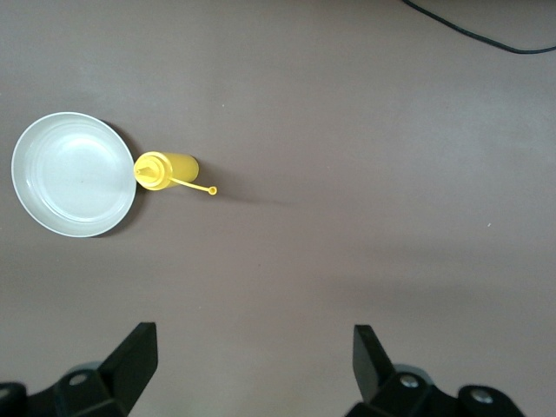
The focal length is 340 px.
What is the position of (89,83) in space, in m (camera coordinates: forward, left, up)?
(0.532, 0.304, 0.201)

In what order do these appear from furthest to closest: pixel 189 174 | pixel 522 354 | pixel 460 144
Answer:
pixel 522 354 > pixel 460 144 > pixel 189 174

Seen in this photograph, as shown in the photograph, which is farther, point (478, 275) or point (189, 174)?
point (478, 275)

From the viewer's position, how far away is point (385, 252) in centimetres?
57.1

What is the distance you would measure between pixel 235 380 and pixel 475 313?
44.6 cm

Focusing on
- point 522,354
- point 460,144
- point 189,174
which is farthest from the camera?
point 522,354

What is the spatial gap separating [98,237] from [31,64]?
293 millimetres

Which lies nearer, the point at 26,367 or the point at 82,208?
the point at 82,208

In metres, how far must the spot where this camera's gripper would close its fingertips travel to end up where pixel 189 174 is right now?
0.378

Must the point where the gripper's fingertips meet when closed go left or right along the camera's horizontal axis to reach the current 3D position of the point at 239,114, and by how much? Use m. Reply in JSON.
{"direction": "left", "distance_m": 0.054}

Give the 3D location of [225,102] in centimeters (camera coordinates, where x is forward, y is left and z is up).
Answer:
(53.3, 8.7, 17.1)

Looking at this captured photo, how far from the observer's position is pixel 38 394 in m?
0.107

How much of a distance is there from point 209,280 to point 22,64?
0.457 metres

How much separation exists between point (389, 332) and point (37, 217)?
24.65 inches

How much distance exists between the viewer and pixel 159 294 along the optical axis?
0.586 m

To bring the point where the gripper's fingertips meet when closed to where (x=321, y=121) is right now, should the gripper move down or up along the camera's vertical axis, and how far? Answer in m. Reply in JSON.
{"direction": "up", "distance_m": 0.201}

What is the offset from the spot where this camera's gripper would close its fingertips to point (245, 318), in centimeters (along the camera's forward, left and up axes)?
(42.8, 5.0, -13.2)

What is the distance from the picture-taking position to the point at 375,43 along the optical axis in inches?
20.41

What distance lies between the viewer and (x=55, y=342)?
60.2cm

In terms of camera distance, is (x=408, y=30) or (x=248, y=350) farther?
(x=248, y=350)

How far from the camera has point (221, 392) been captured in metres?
0.615

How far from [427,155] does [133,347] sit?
0.532 m

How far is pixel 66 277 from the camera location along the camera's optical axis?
0.583 metres

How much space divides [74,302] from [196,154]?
0.345m

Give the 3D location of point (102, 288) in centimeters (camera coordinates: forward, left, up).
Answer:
(58.5, 31.2, -13.9)

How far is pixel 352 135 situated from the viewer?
21.27 inches

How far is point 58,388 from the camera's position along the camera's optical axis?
0.101m
